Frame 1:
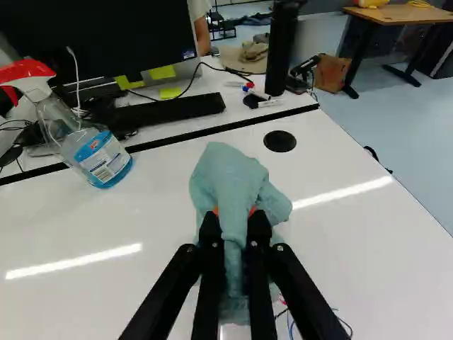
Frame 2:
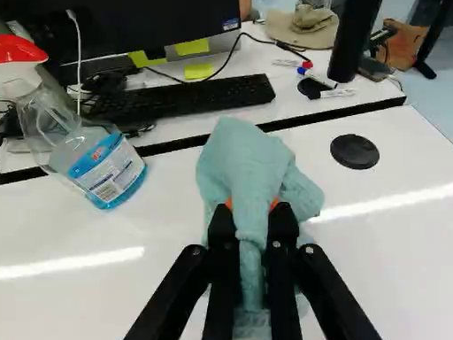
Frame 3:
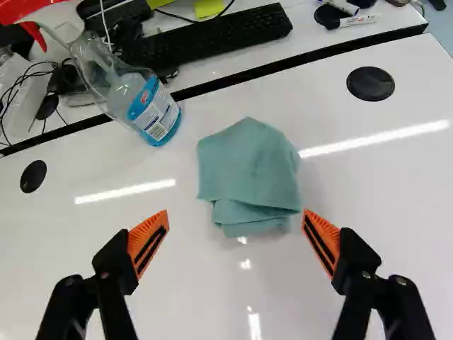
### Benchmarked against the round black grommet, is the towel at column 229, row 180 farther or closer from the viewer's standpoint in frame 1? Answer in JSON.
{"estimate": "closer"}

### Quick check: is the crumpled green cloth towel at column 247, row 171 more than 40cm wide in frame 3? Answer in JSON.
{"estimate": false}

